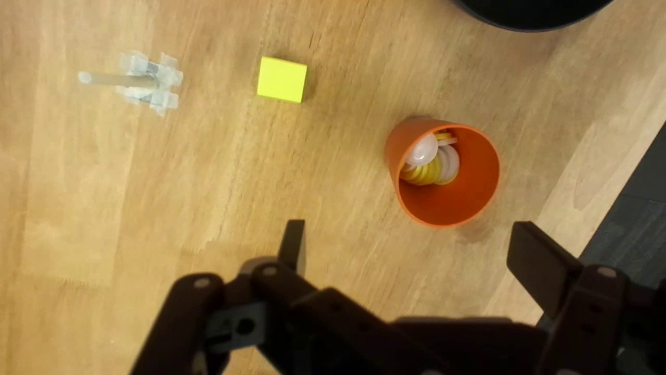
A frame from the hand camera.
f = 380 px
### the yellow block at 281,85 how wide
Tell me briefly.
Looks like 3.4 cm.

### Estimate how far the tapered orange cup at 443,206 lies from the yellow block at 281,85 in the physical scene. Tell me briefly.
Straight line: 15.7 cm.

